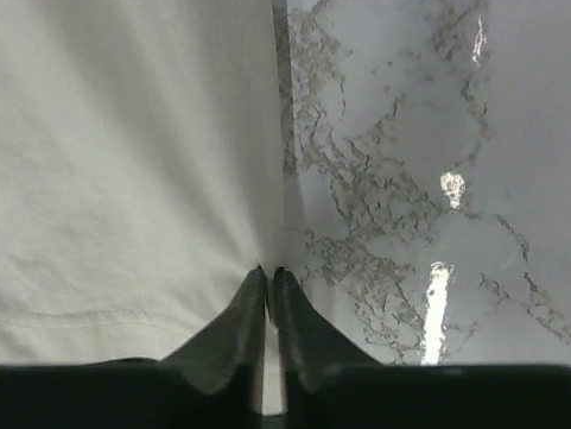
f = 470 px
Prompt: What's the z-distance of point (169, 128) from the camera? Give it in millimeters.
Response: 139 millimeters

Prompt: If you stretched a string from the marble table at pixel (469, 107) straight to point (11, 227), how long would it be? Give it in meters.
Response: 0.159 meters

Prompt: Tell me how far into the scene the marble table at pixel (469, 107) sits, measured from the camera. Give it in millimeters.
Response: 116 millimeters

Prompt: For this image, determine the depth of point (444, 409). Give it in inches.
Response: 1.3 inches

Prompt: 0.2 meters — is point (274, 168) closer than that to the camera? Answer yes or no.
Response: yes

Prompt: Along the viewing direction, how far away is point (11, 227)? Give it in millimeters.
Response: 168 millimeters

